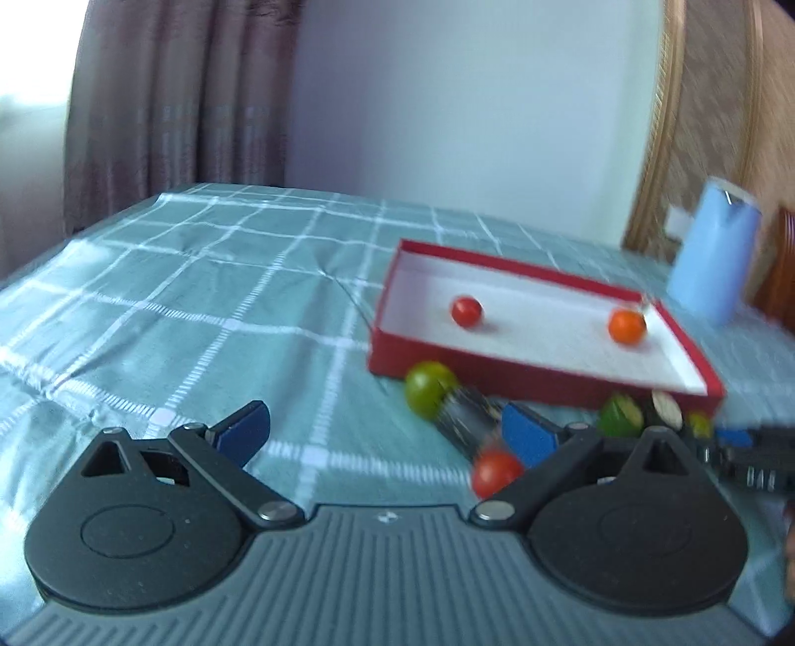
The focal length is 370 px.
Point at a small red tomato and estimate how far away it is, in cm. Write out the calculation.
Pixel: (465, 310)
Edges: (450, 312), (482, 312)
Size in the image = 482 − 450 = 32 px
Physical size ≈ 2.6 cm
Depth = focal length × physical size ÷ size in the image = 370 × 2.6 ÷ 32 = 30.1 cm
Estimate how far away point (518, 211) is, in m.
1.132
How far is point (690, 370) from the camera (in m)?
0.272
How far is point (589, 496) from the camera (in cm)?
5.8
